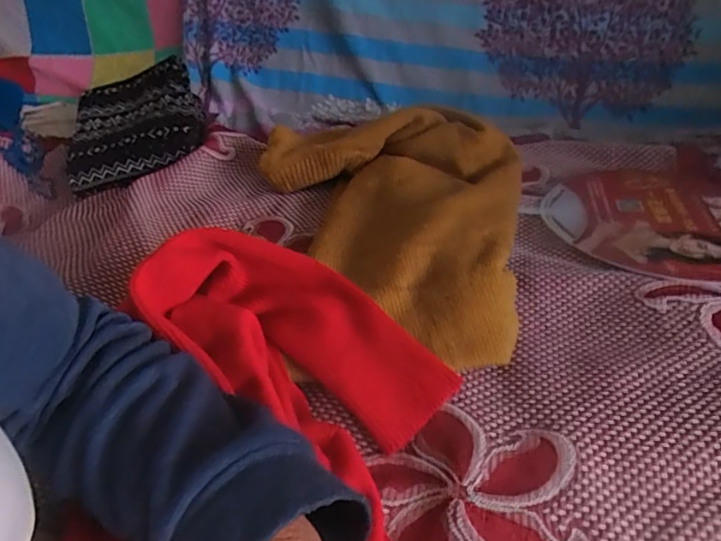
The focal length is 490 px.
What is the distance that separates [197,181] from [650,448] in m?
0.56

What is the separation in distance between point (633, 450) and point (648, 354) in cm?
9.2

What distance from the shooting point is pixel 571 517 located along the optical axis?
0.30 m

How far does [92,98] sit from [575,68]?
29.67 inches

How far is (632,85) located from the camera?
2.456 feet

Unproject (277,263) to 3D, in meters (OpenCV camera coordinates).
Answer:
(-0.068, -0.006, 0.408)

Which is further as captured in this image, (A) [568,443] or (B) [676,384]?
(B) [676,384]

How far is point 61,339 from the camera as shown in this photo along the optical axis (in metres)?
0.27

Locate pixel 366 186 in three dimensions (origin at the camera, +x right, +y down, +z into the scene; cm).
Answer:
(0.7, -9.2, 54.1)

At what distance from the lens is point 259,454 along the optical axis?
23.1cm

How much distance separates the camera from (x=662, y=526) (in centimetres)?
30.0

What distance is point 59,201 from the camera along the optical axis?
0.75 m

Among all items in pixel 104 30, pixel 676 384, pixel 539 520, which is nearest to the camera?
pixel 539 520

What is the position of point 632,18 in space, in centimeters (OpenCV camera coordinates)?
(41.4, -38.4, 75.2)

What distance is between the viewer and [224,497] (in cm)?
20.9

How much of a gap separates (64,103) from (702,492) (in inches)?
42.35

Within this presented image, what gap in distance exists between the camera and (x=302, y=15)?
0.80 meters

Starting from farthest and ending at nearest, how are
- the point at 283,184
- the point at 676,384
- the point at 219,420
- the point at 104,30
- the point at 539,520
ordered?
the point at 104,30, the point at 283,184, the point at 676,384, the point at 539,520, the point at 219,420

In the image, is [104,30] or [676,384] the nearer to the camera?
[676,384]

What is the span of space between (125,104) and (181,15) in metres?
0.23

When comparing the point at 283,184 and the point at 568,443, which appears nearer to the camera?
the point at 568,443

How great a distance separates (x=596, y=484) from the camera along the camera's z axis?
0.31m

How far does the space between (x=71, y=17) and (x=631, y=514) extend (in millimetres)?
1126
